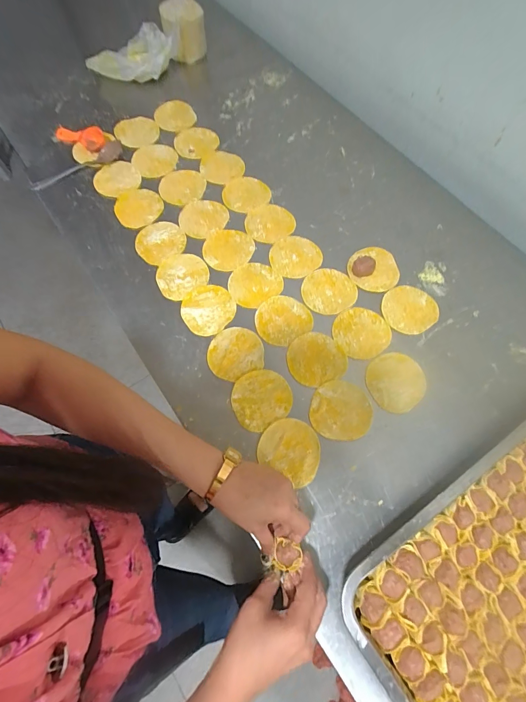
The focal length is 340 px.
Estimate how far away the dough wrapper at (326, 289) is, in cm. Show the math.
Opposite edges: (300, 292), (358, 292)
Physical size ≈ 9.0 cm
Size in the image = 358 − 300 = 58 px
Depth = focal length × physical size ÷ size in the image = 340 × 9.0 ÷ 58 = 52.8 cm
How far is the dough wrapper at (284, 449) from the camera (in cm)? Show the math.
Opposite edges: (262, 433), (317, 471)
Physical size ≈ 8.7 cm
Size in the image = √((317 − 262)² + (471 − 433)²) = 67 px
Depth = focal length × physical size ÷ size in the image = 340 × 8.7 ÷ 67 = 44.1 cm
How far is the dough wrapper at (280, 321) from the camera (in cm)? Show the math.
Opposite edges: (254, 321), (313, 321)
Physical size ≈ 9.0 cm
Size in the image = 313 − 254 = 59 px
Depth = focal length × physical size ÷ size in the image = 340 × 9.0 ÷ 59 = 51.9 cm
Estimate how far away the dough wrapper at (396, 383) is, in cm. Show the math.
Opposite edges: (396, 352), (396, 414)
Physical size ≈ 8.7 cm
Size in the image = 414 − 352 = 62 px
Depth = focal length × physical size ÷ size in the image = 340 × 8.7 ÷ 62 = 47.7 cm
